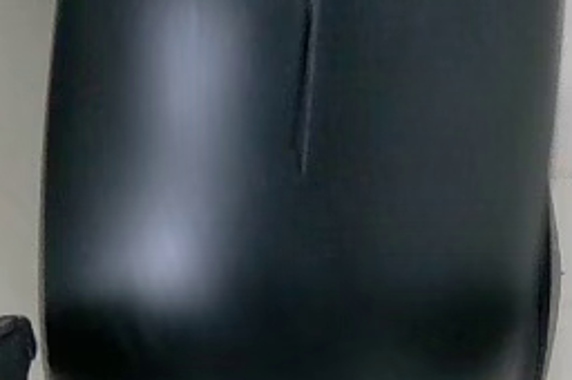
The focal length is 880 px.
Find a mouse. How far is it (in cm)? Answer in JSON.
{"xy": [302, 247], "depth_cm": 9.2}
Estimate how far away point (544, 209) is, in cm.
10.1
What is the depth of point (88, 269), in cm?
10.2
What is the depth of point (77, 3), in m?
0.107
